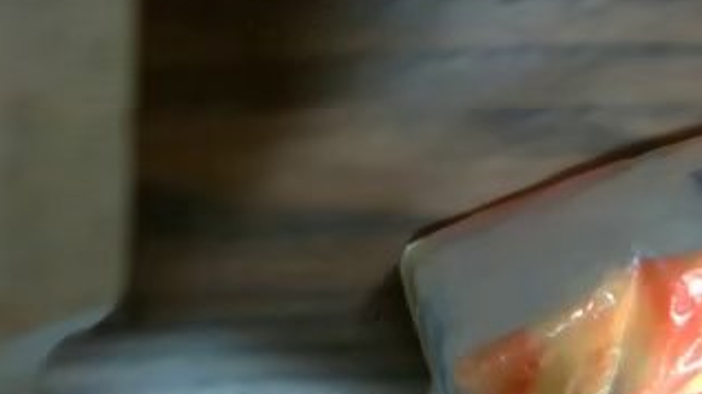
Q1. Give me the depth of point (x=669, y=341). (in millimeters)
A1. 76 millimeters

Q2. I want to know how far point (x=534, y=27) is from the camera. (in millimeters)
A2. 80 millimeters

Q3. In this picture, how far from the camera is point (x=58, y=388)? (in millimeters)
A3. 92 millimeters

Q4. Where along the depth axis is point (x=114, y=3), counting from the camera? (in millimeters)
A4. 75 millimeters

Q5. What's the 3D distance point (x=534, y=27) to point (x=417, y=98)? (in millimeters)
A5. 16 millimeters

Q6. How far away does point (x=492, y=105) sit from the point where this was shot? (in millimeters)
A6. 83 millimeters

